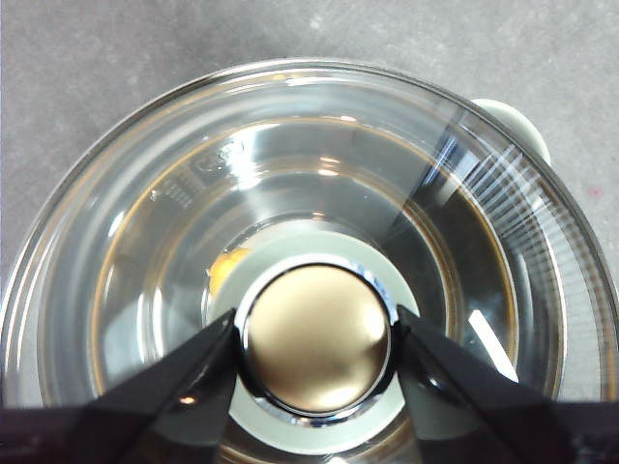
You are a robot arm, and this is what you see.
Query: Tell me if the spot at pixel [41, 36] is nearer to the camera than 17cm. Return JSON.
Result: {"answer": false}
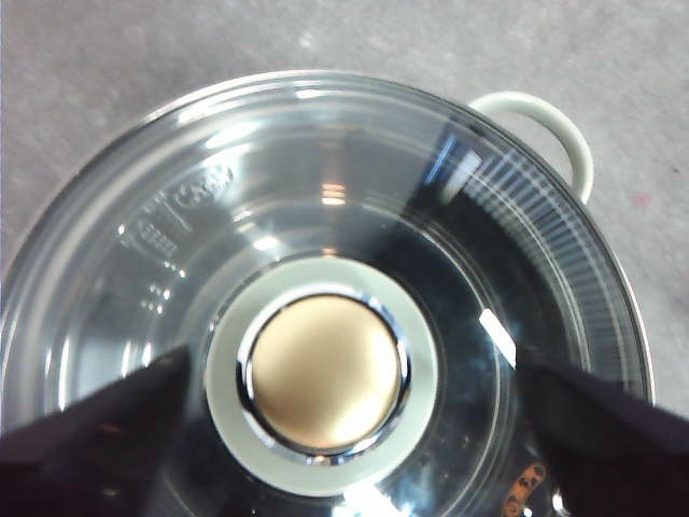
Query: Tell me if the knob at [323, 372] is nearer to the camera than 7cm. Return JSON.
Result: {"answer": false}
